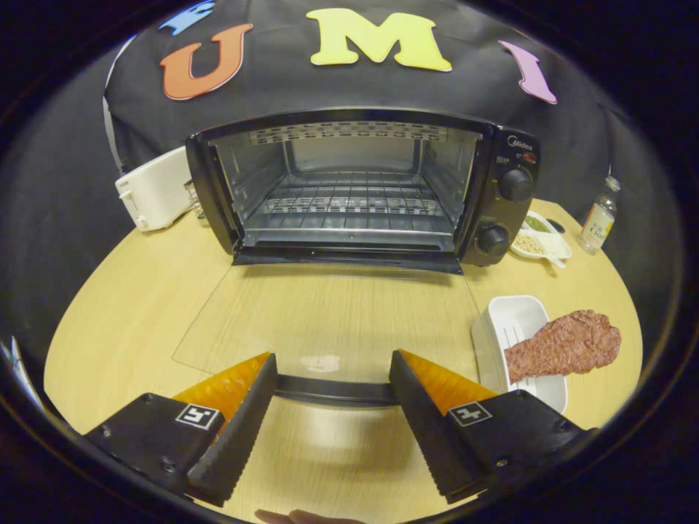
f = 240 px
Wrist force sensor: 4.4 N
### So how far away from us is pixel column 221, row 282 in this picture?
26.0 centimeters

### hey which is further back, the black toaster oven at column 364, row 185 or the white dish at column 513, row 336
The black toaster oven

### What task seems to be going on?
It looks like a setup for putting the meat-like item into the open toaster oven.

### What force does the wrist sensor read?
The wrist force sensor reads 4.4 N.

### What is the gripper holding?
Nothing

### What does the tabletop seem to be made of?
Light wood

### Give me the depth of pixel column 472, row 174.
17.9 centimeters

